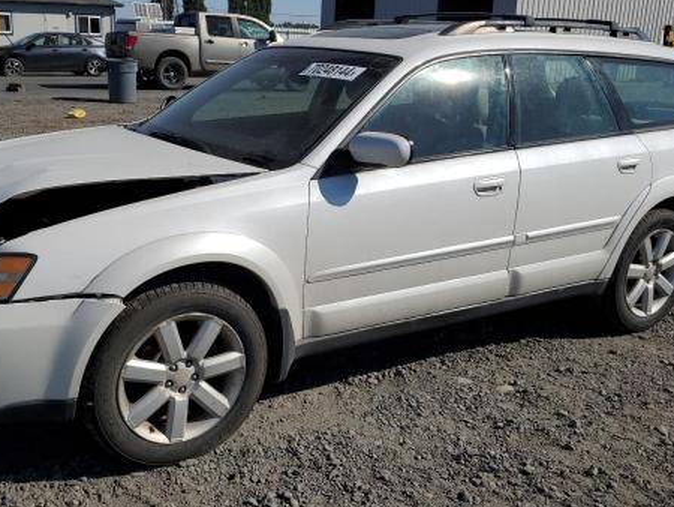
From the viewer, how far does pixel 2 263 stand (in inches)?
97.6

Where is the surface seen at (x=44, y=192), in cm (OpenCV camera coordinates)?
(-108, -22, 279)

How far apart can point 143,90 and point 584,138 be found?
1627 centimetres

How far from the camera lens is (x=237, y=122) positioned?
387cm

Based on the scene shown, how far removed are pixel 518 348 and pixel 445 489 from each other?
1.53 metres

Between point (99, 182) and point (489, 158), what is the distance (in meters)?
1.78

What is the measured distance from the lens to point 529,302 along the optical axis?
3.96 m

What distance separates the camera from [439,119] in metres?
3.54

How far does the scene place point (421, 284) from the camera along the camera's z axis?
345 cm

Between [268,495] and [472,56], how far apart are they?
2.21 metres

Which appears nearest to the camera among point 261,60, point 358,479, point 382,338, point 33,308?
point 33,308

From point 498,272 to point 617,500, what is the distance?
118 cm

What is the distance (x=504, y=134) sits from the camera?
3727mm

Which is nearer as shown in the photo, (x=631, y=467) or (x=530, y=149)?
(x=631, y=467)

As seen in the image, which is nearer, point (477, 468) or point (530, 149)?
point (477, 468)

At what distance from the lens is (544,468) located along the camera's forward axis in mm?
3083

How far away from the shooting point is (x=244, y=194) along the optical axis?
2937 millimetres

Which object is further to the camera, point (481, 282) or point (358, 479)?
point (481, 282)

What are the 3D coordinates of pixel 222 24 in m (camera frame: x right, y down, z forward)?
(-2.92, -5.82, 19.48)

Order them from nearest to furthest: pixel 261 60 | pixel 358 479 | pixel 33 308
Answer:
pixel 33 308 → pixel 358 479 → pixel 261 60

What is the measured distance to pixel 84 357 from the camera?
2563 millimetres

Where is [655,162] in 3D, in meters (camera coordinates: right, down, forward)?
(1.71, -0.49, 4.26)

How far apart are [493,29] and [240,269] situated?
2070 mm
